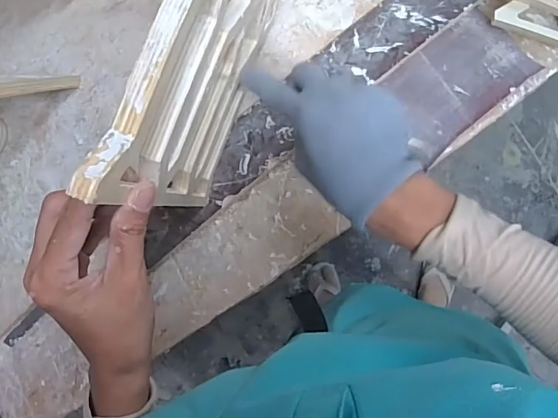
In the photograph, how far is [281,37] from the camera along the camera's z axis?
0.552 meters

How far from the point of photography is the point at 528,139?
1.305 metres

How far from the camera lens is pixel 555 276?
1.004ft

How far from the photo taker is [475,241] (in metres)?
0.317

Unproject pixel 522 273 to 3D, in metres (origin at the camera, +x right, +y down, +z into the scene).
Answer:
(0.170, 0.041, 0.312)

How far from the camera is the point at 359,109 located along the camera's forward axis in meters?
0.326

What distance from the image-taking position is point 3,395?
58.8 cm

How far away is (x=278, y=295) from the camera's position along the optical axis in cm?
138.6

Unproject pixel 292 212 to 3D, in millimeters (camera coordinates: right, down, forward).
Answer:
(15, 3, 536)

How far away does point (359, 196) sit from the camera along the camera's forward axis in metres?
0.334

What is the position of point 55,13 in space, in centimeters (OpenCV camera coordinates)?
(-30.1, -28.2, 60.4)

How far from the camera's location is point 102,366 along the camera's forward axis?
280 millimetres

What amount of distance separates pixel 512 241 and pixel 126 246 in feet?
0.828
